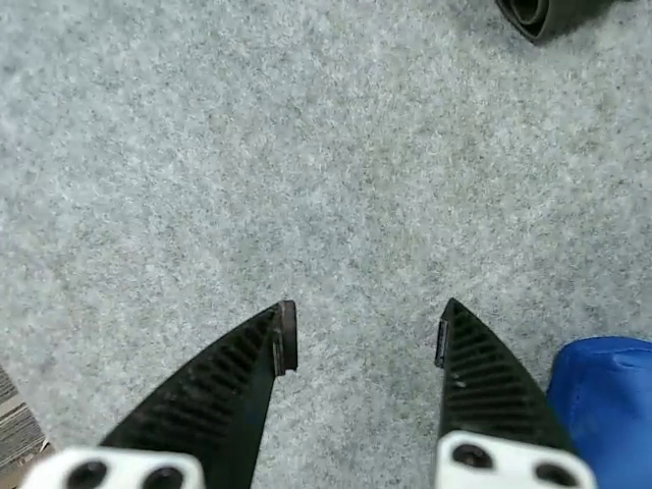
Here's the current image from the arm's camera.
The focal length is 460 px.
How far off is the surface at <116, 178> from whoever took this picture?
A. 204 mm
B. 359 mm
A
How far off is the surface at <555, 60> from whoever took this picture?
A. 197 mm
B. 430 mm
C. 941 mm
A
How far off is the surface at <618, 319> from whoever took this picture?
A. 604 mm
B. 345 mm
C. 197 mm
C
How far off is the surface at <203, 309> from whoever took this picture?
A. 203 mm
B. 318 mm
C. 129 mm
A
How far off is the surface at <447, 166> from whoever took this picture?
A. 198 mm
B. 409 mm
A
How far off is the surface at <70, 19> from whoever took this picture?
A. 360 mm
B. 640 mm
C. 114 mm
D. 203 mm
D
